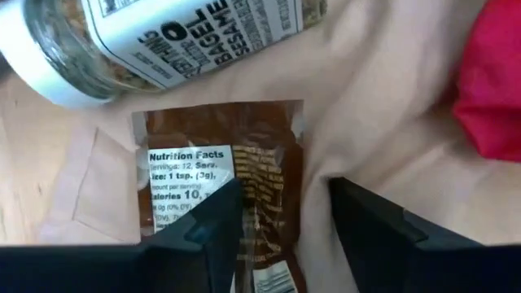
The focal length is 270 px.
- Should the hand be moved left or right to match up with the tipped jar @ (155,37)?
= left
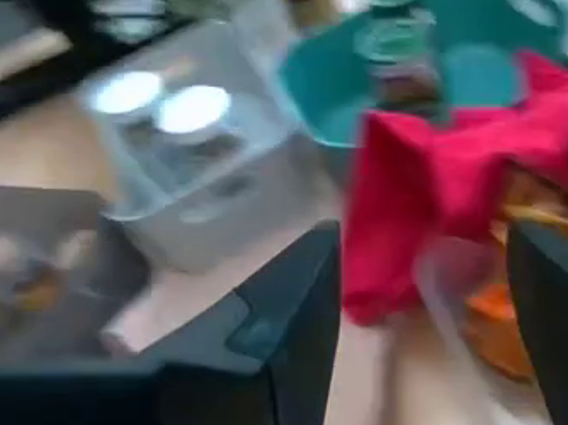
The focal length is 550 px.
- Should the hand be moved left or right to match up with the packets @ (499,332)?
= right
